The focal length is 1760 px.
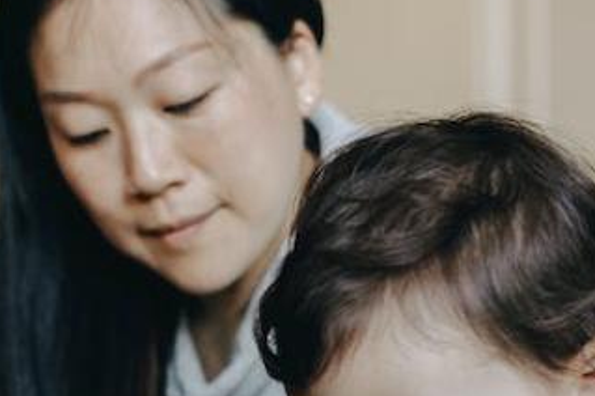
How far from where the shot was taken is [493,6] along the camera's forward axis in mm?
3387

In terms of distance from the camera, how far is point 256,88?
1.32 m

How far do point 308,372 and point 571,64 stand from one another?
2208 mm

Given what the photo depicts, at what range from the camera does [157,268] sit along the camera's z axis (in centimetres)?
135

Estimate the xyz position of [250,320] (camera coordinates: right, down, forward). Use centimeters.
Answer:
(-4, 10, 137)

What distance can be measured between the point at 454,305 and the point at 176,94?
1.25 feet

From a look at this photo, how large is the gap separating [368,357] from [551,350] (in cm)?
10

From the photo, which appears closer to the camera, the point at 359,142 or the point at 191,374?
the point at 359,142

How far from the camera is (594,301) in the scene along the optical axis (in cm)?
100

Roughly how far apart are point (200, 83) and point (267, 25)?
99 millimetres

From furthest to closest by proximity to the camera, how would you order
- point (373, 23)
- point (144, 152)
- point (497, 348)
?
1. point (373, 23)
2. point (144, 152)
3. point (497, 348)

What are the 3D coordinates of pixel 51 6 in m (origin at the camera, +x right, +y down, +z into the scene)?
(-0.18, -0.14, 1.31)

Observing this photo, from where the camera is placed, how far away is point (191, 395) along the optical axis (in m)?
1.41

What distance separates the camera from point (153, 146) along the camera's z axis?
4.20ft

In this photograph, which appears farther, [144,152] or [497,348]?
[144,152]

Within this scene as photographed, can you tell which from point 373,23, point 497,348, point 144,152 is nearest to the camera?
point 497,348

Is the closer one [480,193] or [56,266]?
[480,193]

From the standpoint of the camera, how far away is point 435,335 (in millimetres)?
953

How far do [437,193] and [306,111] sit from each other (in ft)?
1.38

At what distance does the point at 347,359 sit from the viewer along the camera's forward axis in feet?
3.16

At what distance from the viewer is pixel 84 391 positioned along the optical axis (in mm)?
1471

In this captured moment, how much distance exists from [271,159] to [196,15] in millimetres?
120

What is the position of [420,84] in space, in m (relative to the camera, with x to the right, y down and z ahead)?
(0.24, -0.22, 3.37)
